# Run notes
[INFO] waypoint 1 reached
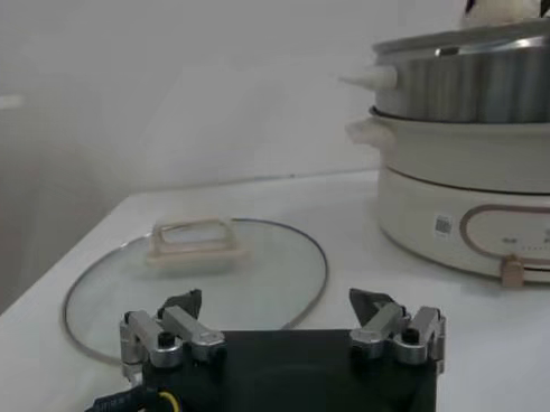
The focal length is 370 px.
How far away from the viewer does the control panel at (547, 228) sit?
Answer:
About 12.1 in
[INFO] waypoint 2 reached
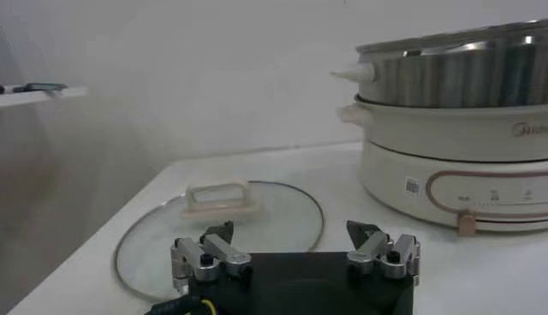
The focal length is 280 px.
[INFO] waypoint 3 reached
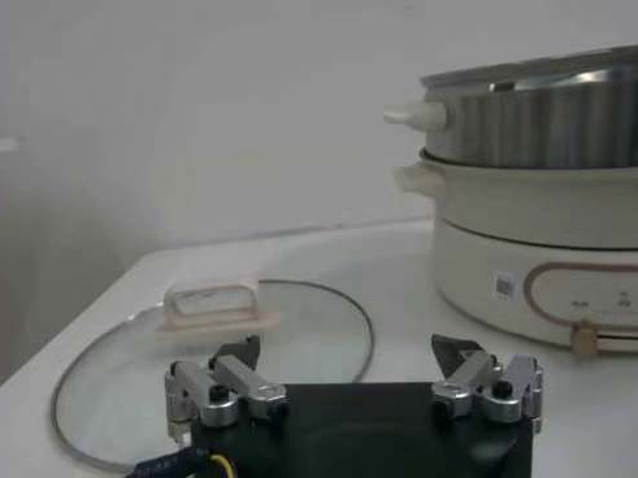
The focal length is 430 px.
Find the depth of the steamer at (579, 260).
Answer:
About 11.7 in
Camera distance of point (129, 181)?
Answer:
About 28.1 in
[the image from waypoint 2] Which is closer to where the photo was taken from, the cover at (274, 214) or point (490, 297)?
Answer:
Point (490, 297)
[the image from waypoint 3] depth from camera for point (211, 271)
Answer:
About 23.8 in
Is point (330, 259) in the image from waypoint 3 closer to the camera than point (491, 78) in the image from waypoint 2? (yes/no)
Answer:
No
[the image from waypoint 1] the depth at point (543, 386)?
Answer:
About 9.7 in
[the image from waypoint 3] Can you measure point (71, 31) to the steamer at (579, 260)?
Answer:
About 28.7 in
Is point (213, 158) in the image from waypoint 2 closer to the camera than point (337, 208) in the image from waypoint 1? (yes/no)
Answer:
No
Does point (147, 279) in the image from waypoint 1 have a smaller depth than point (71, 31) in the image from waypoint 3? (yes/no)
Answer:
Yes
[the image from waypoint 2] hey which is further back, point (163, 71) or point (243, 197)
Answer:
Point (163, 71)
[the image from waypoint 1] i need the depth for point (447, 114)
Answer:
About 12.8 in
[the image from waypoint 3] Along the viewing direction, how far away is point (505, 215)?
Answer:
About 12.8 in
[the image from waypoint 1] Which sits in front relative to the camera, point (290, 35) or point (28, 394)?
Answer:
Point (28, 394)
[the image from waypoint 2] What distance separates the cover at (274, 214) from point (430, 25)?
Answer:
About 22.1 in
